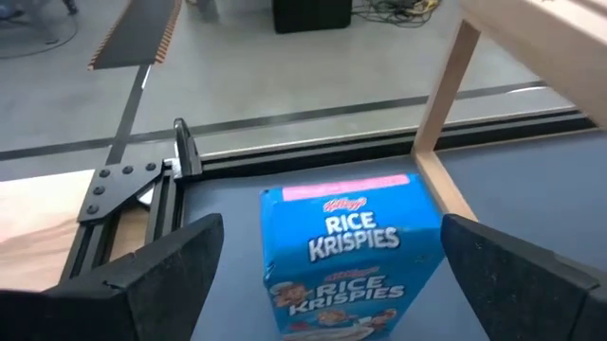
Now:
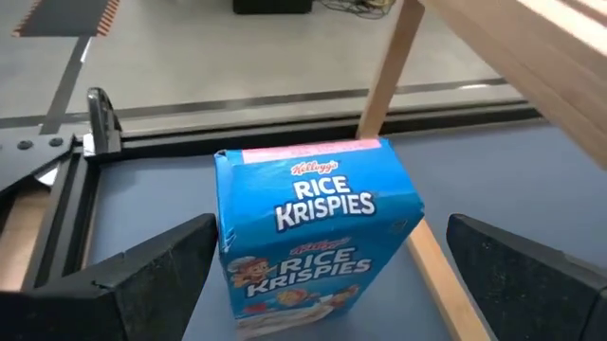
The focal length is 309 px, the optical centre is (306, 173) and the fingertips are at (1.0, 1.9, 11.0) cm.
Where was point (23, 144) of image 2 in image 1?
[126, 169]
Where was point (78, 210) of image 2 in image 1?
[172, 225]
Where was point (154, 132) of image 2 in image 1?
[227, 155]
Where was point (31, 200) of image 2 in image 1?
[133, 216]
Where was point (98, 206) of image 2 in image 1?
[184, 220]
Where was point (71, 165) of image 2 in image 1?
[163, 186]
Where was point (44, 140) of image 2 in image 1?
[141, 165]
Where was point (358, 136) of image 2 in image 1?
[414, 153]
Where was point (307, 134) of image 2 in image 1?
[360, 153]
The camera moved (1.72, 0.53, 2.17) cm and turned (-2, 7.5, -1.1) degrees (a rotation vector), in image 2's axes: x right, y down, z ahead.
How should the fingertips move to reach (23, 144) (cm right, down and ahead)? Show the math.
Match in image 1: (126, 169)
Lens distortion: small
With the camera's turn undone = (126, 169) rotated by (2, -7.5, 1.1) degrees = (67, 153)
Disparity in x = 67 - 23 = 44 px
Pixels from centre = 67 - 306 = -239 px
Depth = (focal length × move right - pixels from centre × move ahead) / disparity = (309 × 1.72 - (-239) × 2.17) / 44 = (531.48 - (-518.63)) / 44 = 1050.11 / 44 = 23.9 cm
Right of the camera ≈ -22.2 cm
Down from the camera ≈ -2.3 cm
From the fingertips = (right, down, depth) - fingertips = (-22.2, -2.3, 23.9) - (1.0, 1.9, 11.0) = (-23.2, -4.2, 12.9) cm
Between the fingers? no
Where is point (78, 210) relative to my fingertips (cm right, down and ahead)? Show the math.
Match in image 1: (172, 225)
Lens distortion: small
With the camera's turn undone = (172, 225) rotated by (2, -7.5, 1.1) degrees = (121, 214)
Disparity in x = 121 - 78 = 43 px
Pixels from centre = 121 - 306 = -185 px
Depth = (focal length × move right - pixels from centre × move ahead) / disparity = (309 × 1.72 - (-185) × 2.17) / 43 = (531.48 - (-401.45)) / 43 = 932.93 / 43 = 21.7 cm
Right of the camera ≈ -16.3 cm
Down from the camera ≈ 2.6 cm
From the fingertips = (right, down, depth) - fingertips = (-16.3, 2.6, 21.7) - (1.0, 1.9, 11.0) = (-17.3, 0.7, 10.7) cm
Between the fingers? no
